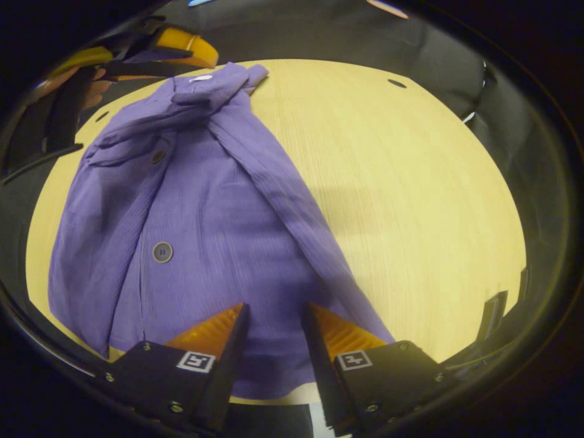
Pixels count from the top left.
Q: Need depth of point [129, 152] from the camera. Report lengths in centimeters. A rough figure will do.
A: Approx. 18 cm
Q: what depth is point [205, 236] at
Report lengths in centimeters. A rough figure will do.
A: Approx. 16 cm
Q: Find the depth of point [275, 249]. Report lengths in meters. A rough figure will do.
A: Approx. 0.15 m
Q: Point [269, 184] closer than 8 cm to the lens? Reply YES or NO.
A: NO
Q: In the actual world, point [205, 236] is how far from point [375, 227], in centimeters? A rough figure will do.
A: Approx. 15 cm
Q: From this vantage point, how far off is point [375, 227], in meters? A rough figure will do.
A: Approx. 0.17 m
